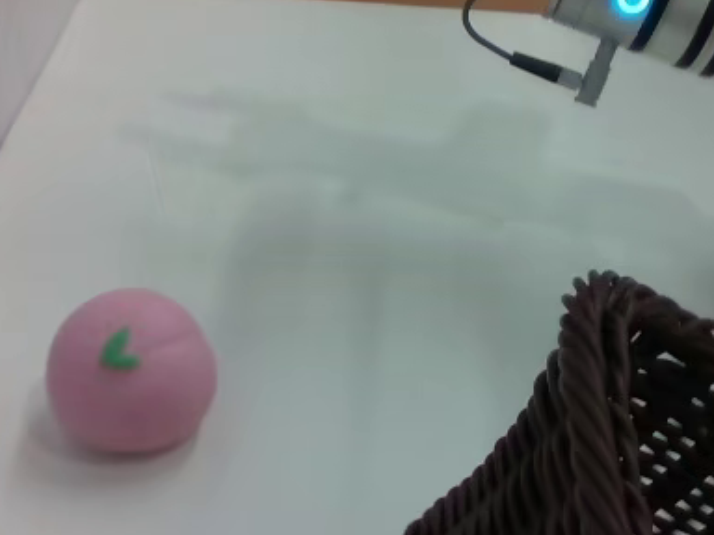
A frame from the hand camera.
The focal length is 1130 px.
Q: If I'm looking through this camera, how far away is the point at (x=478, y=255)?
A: Its depth is about 61.1cm.
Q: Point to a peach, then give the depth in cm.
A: (x=129, y=372), 44.9cm
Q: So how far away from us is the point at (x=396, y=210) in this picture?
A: About 63.8cm.
